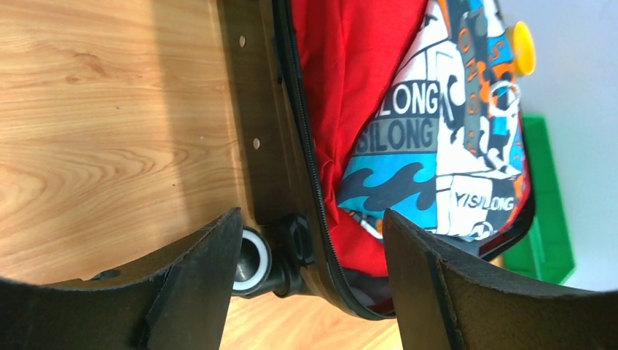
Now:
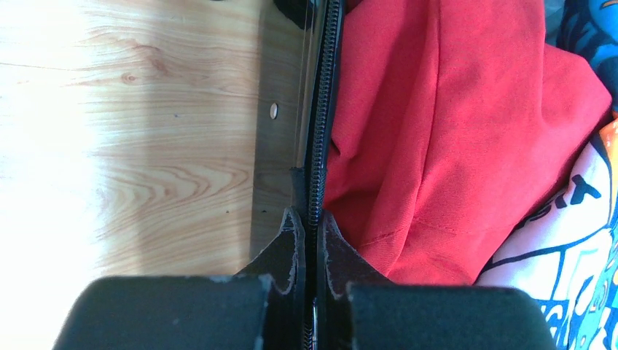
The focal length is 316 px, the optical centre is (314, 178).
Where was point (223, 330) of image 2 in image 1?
on the gripper
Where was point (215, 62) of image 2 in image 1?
[147, 64]
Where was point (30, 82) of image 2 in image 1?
out of view
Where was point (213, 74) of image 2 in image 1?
[146, 74]
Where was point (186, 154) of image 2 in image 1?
[131, 138]
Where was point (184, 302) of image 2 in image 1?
on the gripper
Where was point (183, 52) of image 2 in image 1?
[117, 57]
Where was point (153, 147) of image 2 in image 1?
[100, 134]
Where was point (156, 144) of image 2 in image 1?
[102, 131]
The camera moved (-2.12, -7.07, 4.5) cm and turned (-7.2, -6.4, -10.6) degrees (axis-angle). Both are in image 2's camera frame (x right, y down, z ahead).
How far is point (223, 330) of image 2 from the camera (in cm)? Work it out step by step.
In image 1: it moves with the camera, so can't triangulate
Depth by eye ≈ 3.1 cm
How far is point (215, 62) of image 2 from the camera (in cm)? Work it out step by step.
In image 1: (147, 64)
Lens distortion: small
With the camera's turn undone = (147, 64) rotated by (7.2, 6.4, 10.6) degrees = (208, -3)
Disparity in y = -3 - 62 = -65 px
Pixels from centre = -3 - 178 = -181 px
Depth = (focal length * move down - pixels from centre * move ahead) / disparity = (316 * (-7.07) - (-181) * 4.5) / (-65) = (-2234.12 - (-814.5)) / (-65) = -1419.62 / (-65) = 21.8 cm
